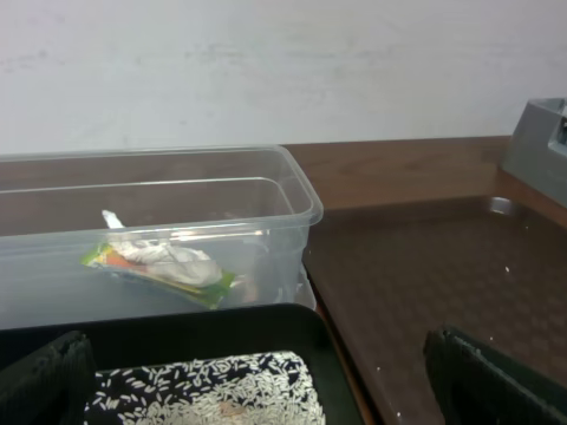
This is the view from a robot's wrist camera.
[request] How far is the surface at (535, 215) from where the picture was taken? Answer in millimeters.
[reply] 461 millimeters
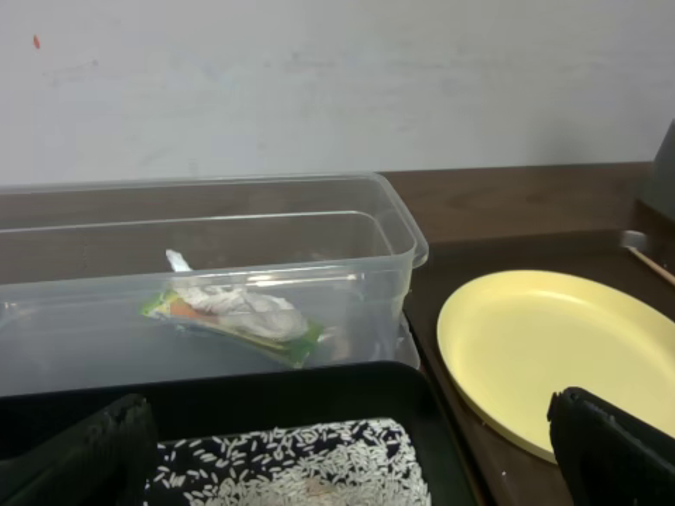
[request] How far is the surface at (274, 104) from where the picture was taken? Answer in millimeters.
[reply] 556 millimeters
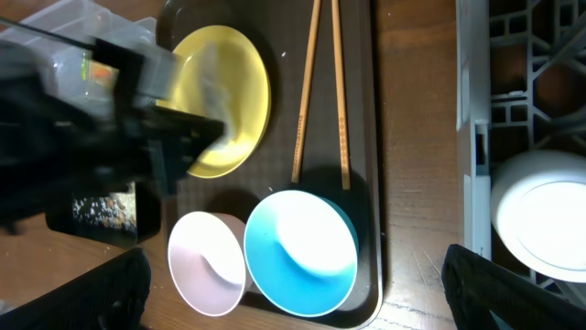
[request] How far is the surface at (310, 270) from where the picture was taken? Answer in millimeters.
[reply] 322 millimeters
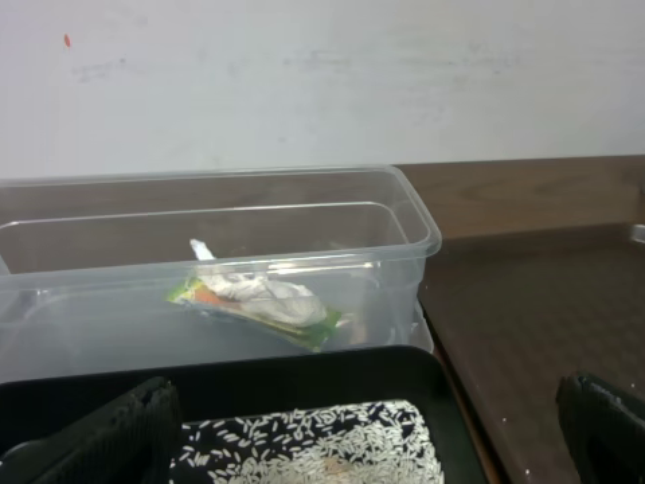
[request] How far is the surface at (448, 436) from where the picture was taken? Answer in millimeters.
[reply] 242 millimeters
